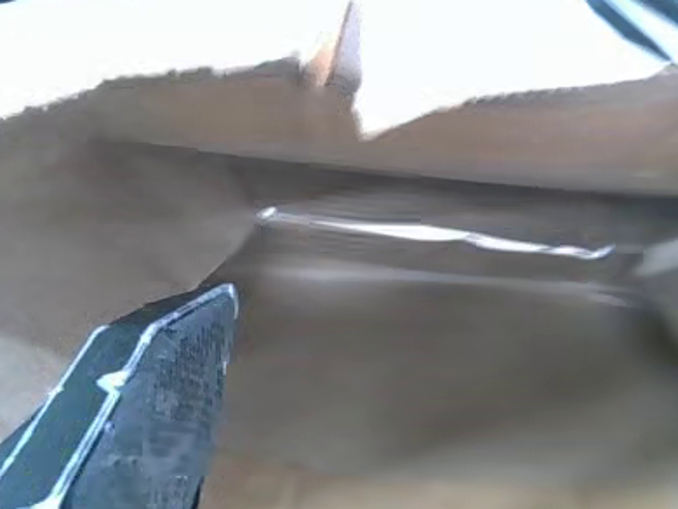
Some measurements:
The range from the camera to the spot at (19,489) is 65 millimetres.
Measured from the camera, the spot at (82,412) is 71 millimetres away.
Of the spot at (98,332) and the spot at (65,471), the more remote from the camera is the spot at (98,332).
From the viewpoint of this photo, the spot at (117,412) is 71 millimetres away.
